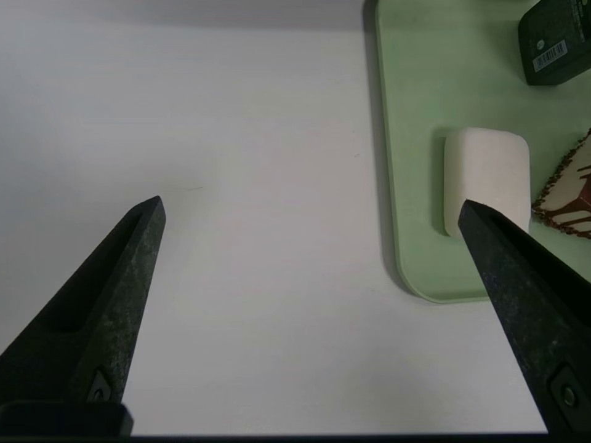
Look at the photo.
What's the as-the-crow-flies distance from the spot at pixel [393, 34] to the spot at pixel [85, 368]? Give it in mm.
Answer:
roughly 345 millimetres
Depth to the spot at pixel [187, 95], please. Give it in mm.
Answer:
roughly 297 millimetres
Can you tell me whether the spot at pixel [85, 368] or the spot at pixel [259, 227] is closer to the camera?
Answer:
the spot at pixel [85, 368]
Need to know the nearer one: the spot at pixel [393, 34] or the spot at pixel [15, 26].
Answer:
the spot at pixel [15, 26]
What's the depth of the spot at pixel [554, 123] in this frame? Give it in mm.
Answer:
roughly 352 millimetres
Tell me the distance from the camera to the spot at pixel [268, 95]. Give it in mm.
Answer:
roughly 309 millimetres
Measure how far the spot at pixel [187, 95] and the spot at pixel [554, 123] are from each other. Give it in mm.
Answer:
roughly 313 millimetres
